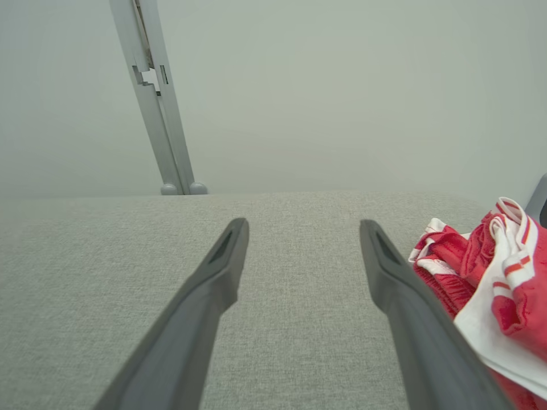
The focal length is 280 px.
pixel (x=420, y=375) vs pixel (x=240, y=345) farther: pixel (x=240, y=345)
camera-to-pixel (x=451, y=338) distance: 6.0 cm
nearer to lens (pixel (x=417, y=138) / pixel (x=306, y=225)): pixel (x=306, y=225)
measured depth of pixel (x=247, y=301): 23.3 cm
